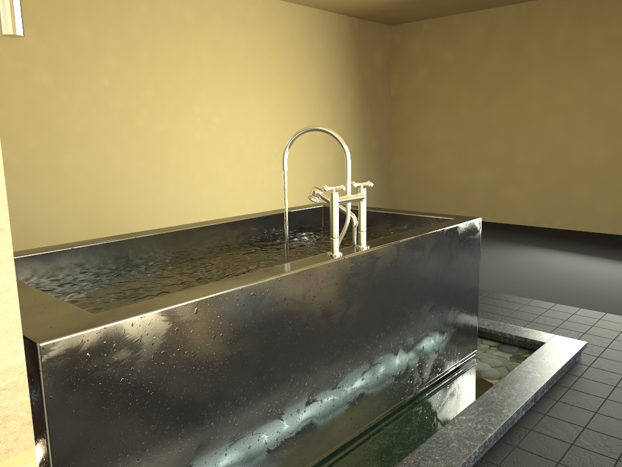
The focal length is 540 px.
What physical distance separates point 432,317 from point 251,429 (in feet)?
3.55

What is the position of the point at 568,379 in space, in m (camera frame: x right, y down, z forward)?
(1.23, 0.74, 2.57)

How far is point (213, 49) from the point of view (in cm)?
544

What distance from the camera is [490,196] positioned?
6.98m

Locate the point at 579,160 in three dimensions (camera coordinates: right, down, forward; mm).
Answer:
(3091, -740, 6193)

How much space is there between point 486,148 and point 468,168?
1.16 ft

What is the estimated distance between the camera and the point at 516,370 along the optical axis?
8.19 feet

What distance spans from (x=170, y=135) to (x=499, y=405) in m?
4.00

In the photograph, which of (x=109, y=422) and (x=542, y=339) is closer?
(x=109, y=422)

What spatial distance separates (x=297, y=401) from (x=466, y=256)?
1.23m

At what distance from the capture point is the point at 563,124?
6.25m

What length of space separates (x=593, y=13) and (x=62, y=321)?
6429 mm

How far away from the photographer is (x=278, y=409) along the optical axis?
1.73 m

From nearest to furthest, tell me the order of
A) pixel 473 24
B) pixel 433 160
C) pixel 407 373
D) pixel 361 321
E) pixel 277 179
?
pixel 361 321, pixel 407 373, pixel 277 179, pixel 473 24, pixel 433 160

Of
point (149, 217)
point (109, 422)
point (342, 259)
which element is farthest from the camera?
point (149, 217)

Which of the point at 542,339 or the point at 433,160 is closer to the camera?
the point at 542,339

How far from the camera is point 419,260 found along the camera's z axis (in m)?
2.29

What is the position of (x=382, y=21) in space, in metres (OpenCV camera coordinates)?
(0.98, -2.76, 7.31)

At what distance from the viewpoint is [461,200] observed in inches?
286

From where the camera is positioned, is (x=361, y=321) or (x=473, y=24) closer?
(x=361, y=321)

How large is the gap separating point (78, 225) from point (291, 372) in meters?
3.46

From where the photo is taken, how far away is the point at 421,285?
7.63ft

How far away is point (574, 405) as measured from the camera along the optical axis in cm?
233
